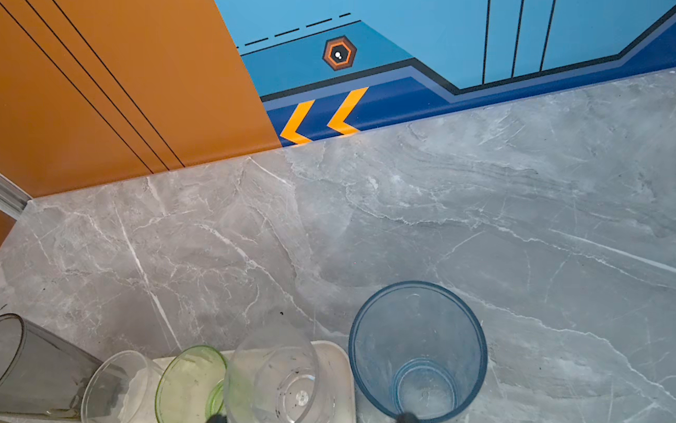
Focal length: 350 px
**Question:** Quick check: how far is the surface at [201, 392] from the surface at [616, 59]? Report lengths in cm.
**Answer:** About 63.8cm.

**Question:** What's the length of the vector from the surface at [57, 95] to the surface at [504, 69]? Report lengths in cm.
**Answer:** About 68.0cm.

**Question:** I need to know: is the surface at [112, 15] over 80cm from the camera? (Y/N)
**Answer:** N.

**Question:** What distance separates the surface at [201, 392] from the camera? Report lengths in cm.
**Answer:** About 34.8cm.

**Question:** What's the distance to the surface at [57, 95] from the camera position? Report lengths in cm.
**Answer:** About 54.7cm.

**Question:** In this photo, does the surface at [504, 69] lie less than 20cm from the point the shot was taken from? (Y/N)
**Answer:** N.

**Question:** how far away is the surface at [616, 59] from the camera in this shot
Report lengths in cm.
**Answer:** About 49.6cm.

